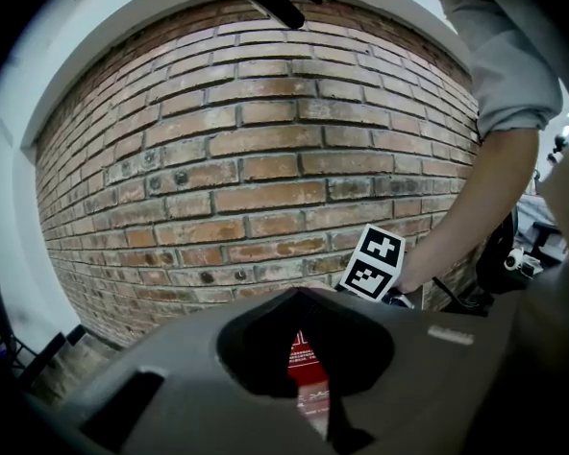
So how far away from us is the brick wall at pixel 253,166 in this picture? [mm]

approximately 274 mm

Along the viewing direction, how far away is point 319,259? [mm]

approximately 338 mm

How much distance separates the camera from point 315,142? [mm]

approximately 267 mm

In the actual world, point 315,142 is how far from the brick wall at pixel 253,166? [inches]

approximately 5.5 in

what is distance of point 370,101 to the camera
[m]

approximately 0.241 m

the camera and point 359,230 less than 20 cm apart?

no

